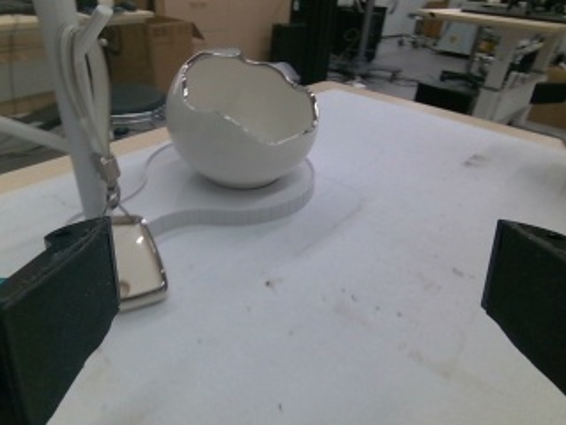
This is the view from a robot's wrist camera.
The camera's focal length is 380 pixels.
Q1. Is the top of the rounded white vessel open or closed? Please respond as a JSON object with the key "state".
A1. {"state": "open"}

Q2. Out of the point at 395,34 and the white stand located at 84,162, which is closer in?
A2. the white stand located at 84,162

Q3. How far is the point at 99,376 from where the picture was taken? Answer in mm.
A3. about 188 millimeters

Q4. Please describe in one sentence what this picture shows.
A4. Between the dark fingers of an open gripper, a white, egg-shaped bowl with a jagged silver rim rests on a white base beside a hanging metal-edged tag on a white-topped table, with a cluttered room behind.

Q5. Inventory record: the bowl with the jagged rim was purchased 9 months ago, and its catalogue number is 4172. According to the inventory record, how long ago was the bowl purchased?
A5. 9 months ago

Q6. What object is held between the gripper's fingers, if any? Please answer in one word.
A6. Nothing

